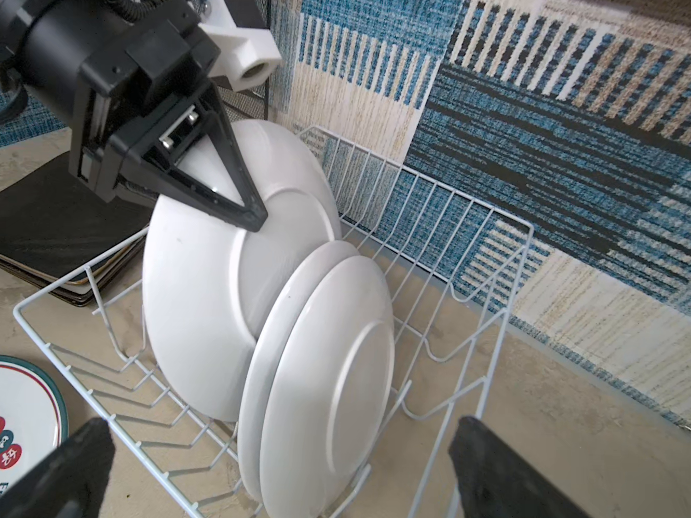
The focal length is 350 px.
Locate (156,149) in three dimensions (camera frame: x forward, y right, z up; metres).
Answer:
(0.150, -0.089, 0.048)

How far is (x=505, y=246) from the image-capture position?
0.509 meters

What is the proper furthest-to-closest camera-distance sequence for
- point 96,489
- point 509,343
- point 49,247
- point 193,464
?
point 509,343, point 49,247, point 193,464, point 96,489

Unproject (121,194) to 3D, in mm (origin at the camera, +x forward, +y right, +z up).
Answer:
(170, -121, 32)

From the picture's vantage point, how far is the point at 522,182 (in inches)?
18.18

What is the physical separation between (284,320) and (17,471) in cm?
27.1

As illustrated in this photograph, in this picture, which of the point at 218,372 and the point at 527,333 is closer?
the point at 218,372

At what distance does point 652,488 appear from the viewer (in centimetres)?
42.0

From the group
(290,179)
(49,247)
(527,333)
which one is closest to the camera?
(290,179)

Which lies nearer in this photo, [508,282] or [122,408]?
[122,408]

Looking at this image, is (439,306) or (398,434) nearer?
(398,434)

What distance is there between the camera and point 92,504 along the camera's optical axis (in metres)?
0.078

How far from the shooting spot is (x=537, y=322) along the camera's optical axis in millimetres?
535

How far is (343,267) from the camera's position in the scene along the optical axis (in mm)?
260

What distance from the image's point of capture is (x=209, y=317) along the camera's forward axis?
0.191 metres

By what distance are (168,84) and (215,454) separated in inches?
11.87

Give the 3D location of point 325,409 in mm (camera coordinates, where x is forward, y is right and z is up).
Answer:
(236, -15, -92)

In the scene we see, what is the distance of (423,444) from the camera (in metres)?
0.381

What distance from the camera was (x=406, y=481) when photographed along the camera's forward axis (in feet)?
1.156

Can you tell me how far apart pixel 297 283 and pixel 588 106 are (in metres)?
0.357

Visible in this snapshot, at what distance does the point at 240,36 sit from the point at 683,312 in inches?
20.34

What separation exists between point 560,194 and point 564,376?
0.206 meters
